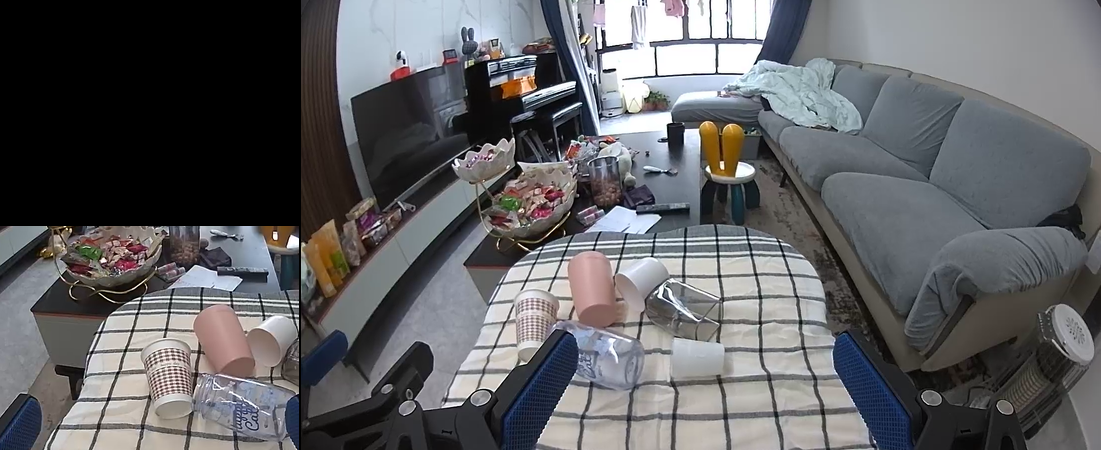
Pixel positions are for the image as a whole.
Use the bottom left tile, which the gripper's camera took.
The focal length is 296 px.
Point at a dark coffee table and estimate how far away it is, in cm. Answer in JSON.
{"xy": [245, 245], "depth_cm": 106.0}
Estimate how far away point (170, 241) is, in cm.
92.3
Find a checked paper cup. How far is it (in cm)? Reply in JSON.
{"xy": [168, 381], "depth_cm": 36.5}
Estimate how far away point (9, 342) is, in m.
1.32
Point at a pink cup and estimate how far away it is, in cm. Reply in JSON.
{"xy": [223, 340], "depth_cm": 41.8}
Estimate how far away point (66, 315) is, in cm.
75.9
